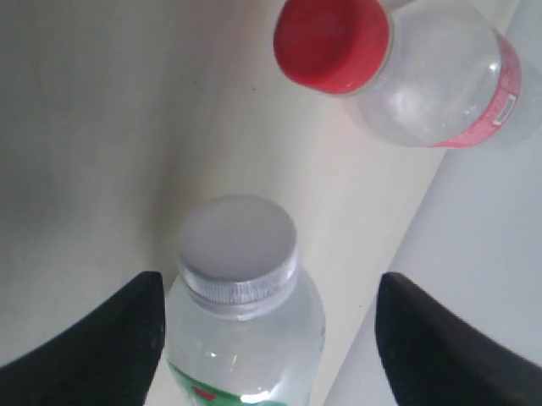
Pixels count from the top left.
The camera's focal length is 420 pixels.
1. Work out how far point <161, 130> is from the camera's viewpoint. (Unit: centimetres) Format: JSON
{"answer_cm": 13.6}
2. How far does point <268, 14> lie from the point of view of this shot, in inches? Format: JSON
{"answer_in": 5.8}
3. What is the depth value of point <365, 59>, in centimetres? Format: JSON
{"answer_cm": 11.5}
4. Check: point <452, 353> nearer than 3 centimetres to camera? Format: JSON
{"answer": false}
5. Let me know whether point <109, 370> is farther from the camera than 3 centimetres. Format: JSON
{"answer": true}
